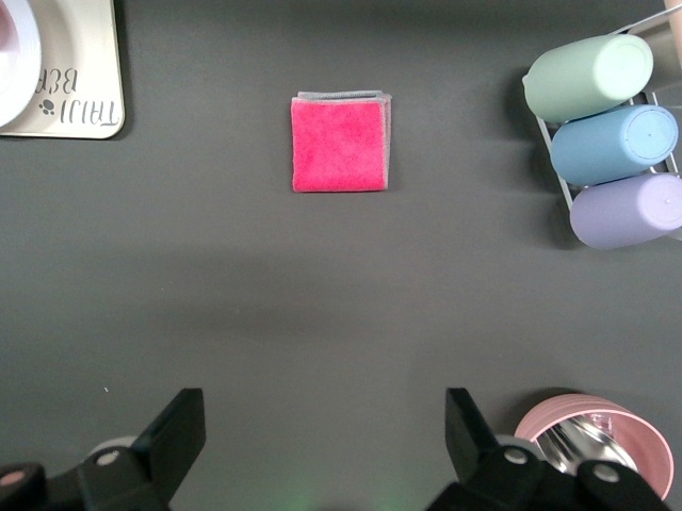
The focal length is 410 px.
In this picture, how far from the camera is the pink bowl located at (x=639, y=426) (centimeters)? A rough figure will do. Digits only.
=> 52
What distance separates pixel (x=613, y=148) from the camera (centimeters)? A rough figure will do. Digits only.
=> 38
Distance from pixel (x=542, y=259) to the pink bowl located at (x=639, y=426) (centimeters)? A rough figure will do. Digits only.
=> 24
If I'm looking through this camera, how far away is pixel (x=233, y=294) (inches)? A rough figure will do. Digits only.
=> 23
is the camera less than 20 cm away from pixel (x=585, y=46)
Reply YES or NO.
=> NO
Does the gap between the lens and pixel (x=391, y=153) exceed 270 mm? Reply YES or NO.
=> YES
